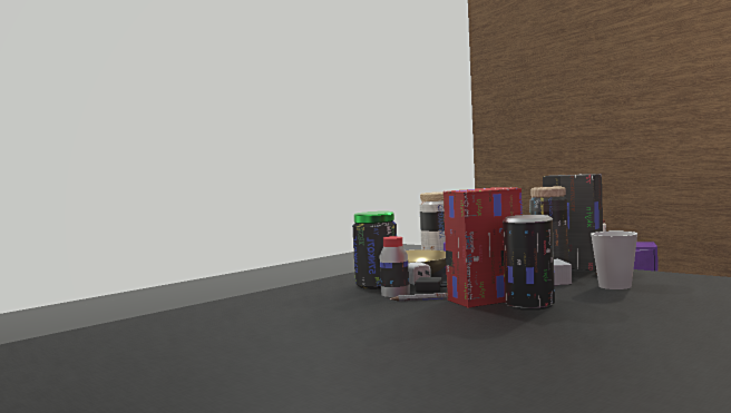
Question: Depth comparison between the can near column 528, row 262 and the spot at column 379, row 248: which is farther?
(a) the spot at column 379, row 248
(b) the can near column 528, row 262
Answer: (a) the spot at column 379, row 248

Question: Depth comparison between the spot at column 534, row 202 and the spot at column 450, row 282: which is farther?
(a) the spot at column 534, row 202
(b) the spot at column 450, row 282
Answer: (a) the spot at column 534, row 202

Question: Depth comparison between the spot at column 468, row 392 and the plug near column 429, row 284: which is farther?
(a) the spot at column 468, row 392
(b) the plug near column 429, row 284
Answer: (b) the plug near column 429, row 284

